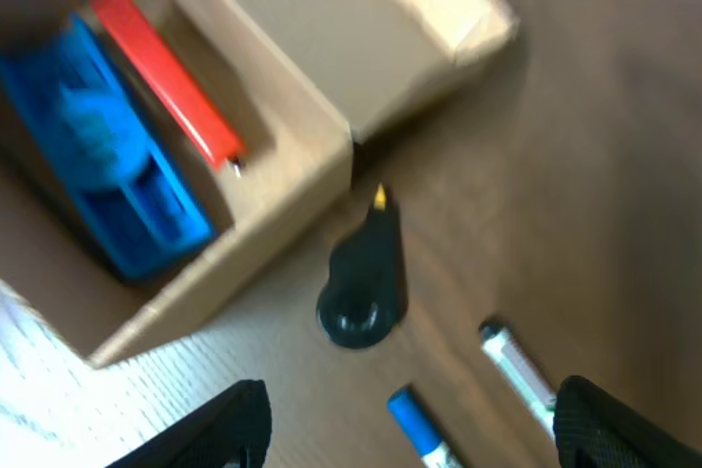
A person stands in front of the camera, facing it. Which of their hands, right or left, is farther from the box @ 61,285?
A: left B: right
Answer:
A
If the image were rotated by two quarter turns, would the box @ 61,285 sit on the left or right?
A: right B: left
Answer:
A
